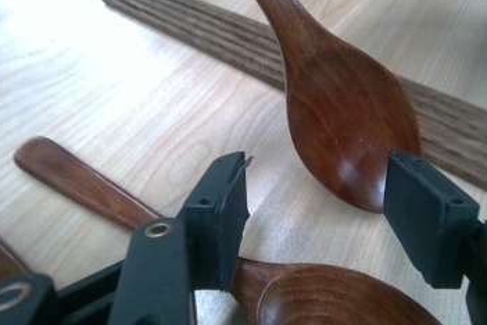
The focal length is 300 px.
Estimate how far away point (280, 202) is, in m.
0.125
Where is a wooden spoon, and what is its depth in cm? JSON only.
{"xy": [351, 117], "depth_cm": 9.6}
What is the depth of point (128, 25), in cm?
18.5
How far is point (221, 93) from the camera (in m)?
0.157
